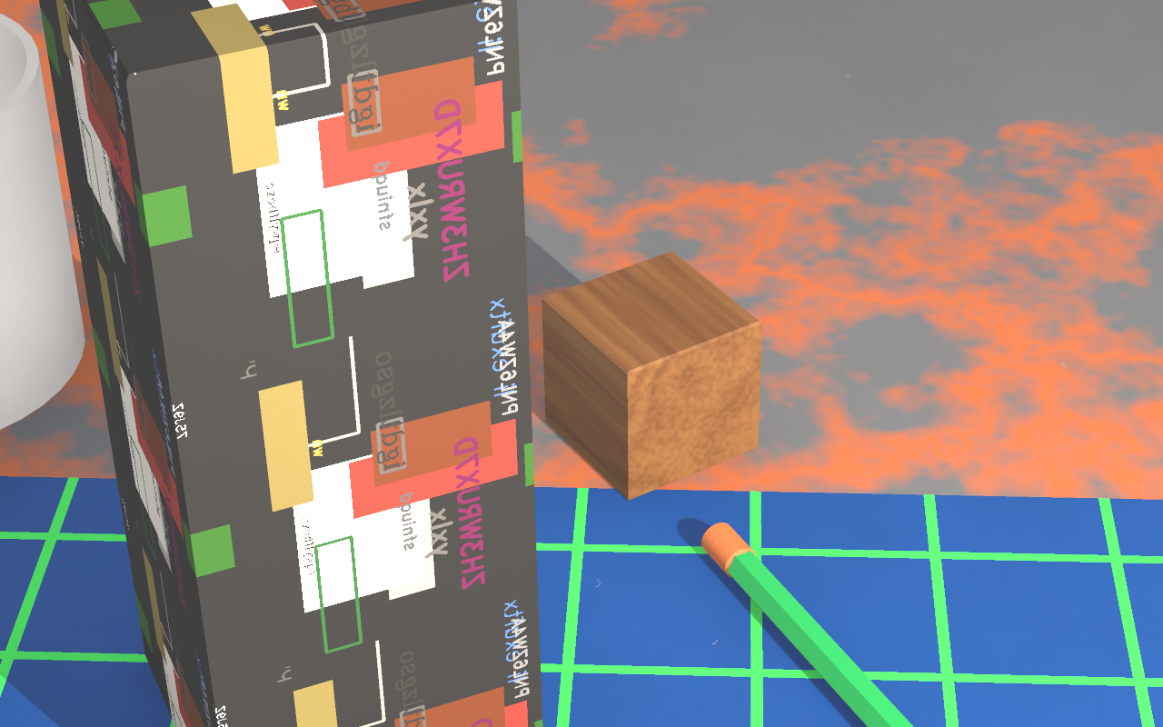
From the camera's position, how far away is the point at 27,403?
2.108 ft

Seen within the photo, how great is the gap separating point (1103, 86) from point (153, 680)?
1.255 feet

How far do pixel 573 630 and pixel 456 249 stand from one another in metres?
0.15

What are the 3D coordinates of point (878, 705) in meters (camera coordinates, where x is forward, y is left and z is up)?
(0.537, -0.066, -0.076)

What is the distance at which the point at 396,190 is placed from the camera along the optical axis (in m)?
0.43

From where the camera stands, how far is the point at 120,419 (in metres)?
0.51

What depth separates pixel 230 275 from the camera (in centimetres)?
42.6

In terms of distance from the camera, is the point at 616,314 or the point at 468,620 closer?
the point at 468,620

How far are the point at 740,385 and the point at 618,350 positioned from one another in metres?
0.04

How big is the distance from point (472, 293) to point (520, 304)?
0.01m

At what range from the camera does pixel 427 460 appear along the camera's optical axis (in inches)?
18.35

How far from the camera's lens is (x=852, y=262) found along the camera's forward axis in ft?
2.29

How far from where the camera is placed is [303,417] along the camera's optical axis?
44.9 cm

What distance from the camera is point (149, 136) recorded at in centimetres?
40.5

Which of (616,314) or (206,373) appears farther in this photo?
(616,314)

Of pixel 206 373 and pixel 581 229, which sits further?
pixel 581 229

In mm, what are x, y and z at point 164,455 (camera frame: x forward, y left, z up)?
(460, 79, -17)

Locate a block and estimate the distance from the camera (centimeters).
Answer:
(651, 373), 59.1 centimeters
